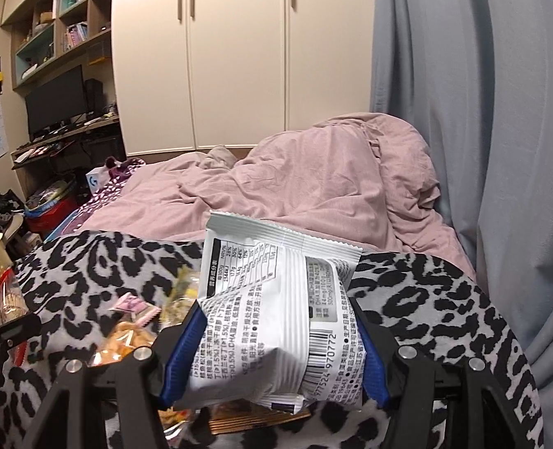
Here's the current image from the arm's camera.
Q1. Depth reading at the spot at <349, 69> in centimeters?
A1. around 94.1 cm

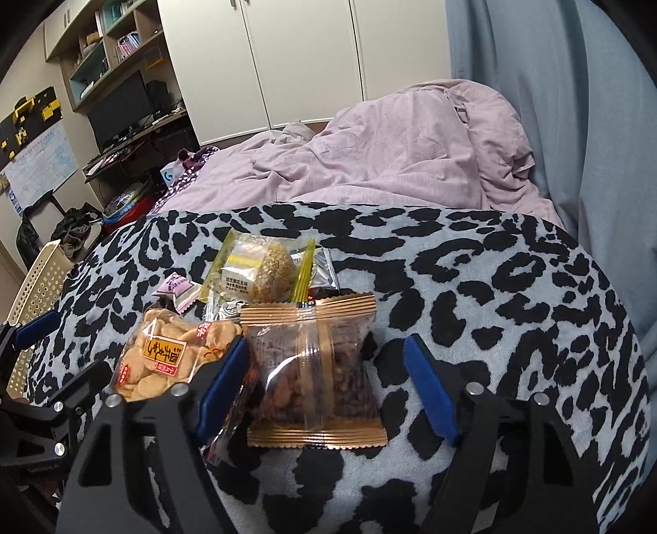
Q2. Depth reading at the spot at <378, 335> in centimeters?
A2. around 13.8 cm

